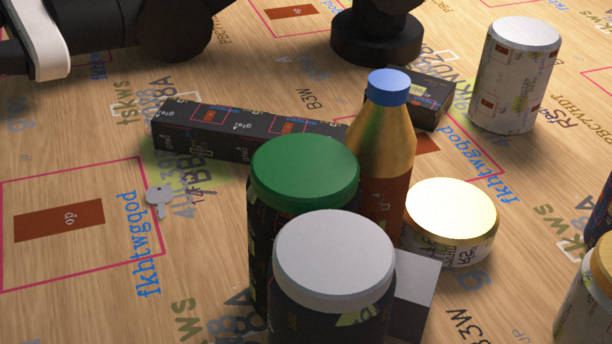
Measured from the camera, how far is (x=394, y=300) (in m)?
0.44

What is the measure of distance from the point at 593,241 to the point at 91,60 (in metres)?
0.60

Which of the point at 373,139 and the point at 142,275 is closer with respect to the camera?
the point at 373,139

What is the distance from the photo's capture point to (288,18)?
0.87m

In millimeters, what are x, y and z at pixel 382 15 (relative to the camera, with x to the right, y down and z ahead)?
(94, -192, 748)

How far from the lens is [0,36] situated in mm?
800

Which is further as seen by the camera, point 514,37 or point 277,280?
point 514,37

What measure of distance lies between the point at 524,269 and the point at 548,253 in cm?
3.3

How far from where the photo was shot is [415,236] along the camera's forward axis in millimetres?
509

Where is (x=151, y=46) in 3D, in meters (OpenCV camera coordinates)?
(-0.183, -0.149, 0.726)

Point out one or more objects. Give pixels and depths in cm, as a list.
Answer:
- bottle (384, 149): 43.6 cm
- jar (330, 280): 32.5 cm
- key (160, 198): 56.5 cm
- can (449, 222): 50.9 cm

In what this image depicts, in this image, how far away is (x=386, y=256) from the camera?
340 mm

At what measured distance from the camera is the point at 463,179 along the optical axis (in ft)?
2.00

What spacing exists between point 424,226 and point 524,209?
0.13 m

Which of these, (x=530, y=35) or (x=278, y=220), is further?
(x=530, y=35)

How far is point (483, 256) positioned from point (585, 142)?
0.24 meters

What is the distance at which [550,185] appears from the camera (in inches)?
23.88

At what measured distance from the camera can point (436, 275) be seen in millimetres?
449
